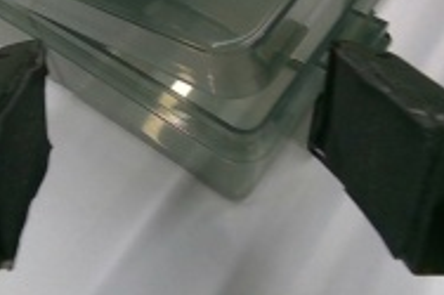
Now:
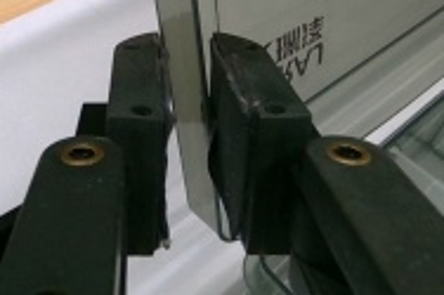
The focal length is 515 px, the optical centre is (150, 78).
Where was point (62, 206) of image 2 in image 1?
on the gripper
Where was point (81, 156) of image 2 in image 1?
on the gripper
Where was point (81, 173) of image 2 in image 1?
on the gripper
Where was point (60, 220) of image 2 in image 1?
on the gripper
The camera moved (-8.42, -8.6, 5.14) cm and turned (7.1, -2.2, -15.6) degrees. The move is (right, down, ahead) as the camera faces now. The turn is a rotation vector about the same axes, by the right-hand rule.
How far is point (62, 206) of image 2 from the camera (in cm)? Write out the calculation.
Same point in image 1: it moves with the camera, so can't triangulate
Estimated depth ≈ 6.2 cm
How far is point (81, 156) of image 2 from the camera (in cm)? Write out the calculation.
Same point in image 1: it moves with the camera, so can't triangulate
Estimated depth ≈ 7.1 cm
